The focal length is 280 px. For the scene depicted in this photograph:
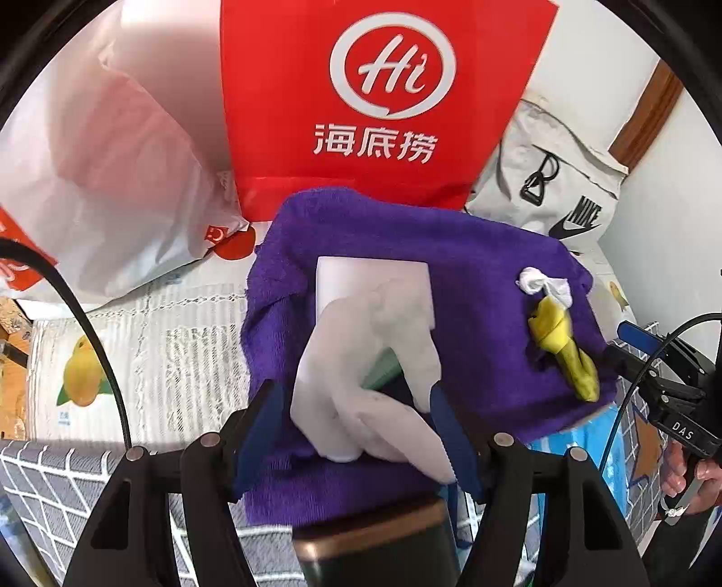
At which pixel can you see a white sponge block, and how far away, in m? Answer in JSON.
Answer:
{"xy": [361, 280], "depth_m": 0.190}

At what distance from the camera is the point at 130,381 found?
6.15 inches

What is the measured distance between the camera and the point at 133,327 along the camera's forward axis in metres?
0.174

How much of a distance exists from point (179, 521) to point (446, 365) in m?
0.229

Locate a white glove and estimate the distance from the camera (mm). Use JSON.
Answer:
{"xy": [361, 384], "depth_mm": 142}

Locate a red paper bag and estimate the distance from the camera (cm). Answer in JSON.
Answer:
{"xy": [383, 90], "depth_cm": 14.4}

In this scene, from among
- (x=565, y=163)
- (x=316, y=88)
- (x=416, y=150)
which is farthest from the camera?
(x=565, y=163)

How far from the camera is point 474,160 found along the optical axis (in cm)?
20.7

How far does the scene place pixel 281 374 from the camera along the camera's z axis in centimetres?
14.9

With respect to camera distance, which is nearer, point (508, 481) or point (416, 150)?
point (508, 481)

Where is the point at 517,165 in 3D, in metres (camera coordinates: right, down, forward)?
(0.173, -0.160, 0.231)

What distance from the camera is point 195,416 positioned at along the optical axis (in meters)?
0.161

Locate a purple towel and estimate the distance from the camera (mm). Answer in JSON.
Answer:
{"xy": [405, 253], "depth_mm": 247}

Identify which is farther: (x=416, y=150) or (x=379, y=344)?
(x=416, y=150)

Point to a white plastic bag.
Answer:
(113,181)

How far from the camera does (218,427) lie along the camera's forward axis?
0.530 ft

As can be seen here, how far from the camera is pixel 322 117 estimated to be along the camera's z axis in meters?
0.159

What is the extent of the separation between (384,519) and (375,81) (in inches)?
10.03

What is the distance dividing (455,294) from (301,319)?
0.141 metres

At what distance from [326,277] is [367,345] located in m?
0.062

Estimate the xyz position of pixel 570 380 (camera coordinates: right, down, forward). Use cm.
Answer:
(19.8, 6.1, 19.5)

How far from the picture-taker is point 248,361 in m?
0.163
